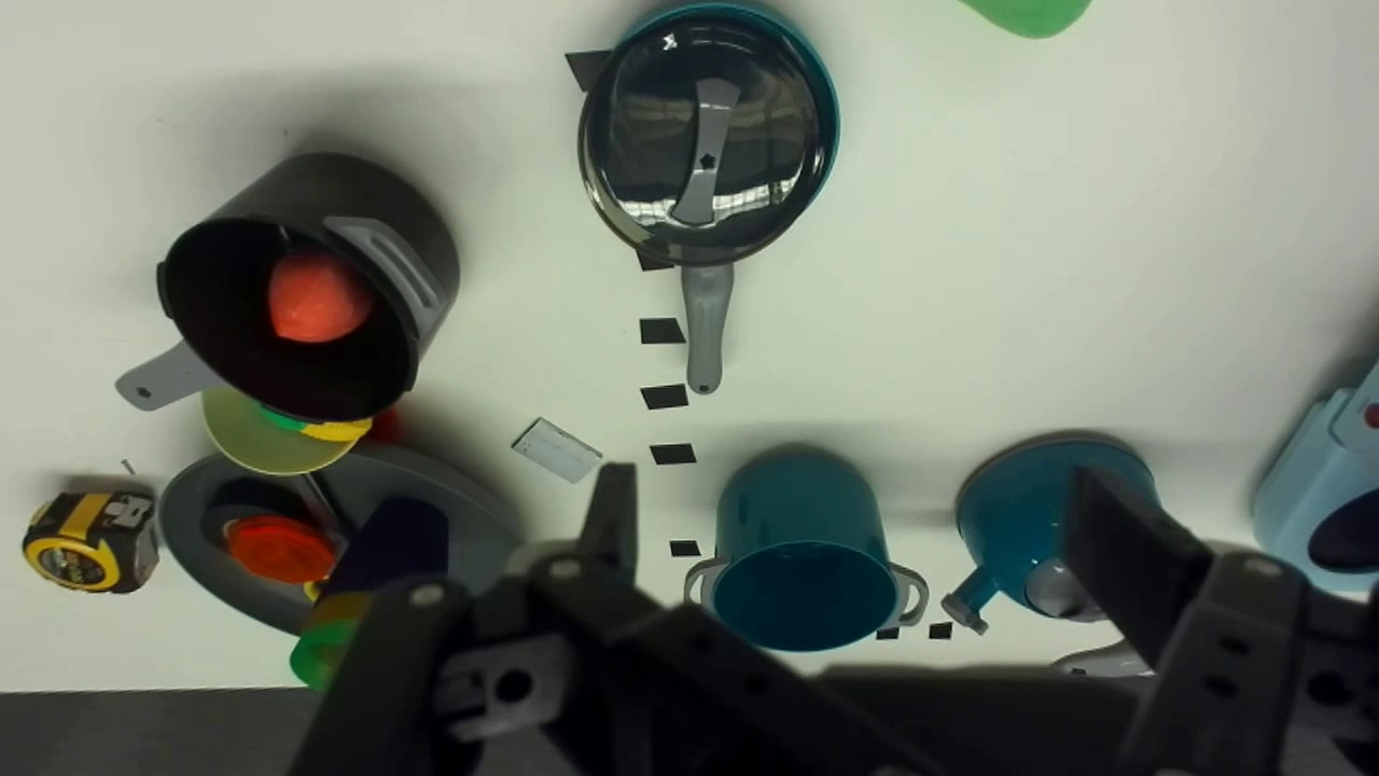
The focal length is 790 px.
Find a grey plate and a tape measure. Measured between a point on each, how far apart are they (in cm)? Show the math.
Grey plate: at (474, 520), depth ≈ 54.6 cm
Tape measure: at (91, 540), depth ≈ 52.7 cm
Difference across the image ≈ 25.0 cm
Depth difference = 54.6 - 52.7 = 1.9 cm
Straight-line distance = √(difference across the image² + depth difference²) = √(25.0² + 1.9²) = 25.1 cm
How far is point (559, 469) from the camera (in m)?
0.54
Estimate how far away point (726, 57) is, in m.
0.34
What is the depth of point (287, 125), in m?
0.39
